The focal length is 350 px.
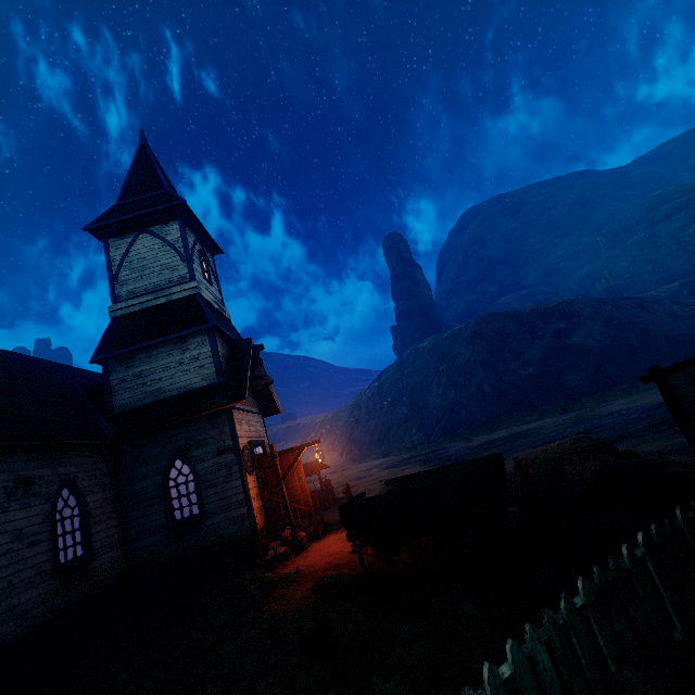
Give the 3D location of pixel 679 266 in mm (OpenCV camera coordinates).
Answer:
(46332, -11299, 48531)

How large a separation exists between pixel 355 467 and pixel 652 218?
65.2 meters

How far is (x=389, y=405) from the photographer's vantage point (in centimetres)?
5141

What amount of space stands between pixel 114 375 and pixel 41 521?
505cm

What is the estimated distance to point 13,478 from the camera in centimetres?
800

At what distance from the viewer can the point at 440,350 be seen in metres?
50.3

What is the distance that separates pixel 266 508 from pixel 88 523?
501 centimetres

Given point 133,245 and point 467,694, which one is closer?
point 467,694

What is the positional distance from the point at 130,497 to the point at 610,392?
100 ft

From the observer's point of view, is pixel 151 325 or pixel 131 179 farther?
pixel 131 179

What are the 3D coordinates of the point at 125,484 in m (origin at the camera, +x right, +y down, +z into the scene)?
(-7.15, 4.42, 11.19)

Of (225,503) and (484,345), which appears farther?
(484,345)

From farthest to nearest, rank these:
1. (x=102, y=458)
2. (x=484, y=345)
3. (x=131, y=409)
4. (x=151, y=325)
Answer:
(x=484, y=345), (x=151, y=325), (x=131, y=409), (x=102, y=458)

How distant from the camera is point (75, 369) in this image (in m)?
17.2

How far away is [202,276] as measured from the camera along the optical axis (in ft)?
48.1

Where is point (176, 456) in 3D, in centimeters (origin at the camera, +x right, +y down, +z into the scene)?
(-557, 355, 1131)

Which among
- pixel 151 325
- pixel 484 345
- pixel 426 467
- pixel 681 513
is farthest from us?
pixel 484 345

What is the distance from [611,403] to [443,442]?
1344 centimetres

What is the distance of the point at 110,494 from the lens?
35.3ft

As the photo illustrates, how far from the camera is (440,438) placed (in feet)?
113

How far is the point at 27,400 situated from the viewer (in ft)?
33.9

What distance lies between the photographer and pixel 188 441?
1147 centimetres

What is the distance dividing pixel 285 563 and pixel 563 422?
58.8ft
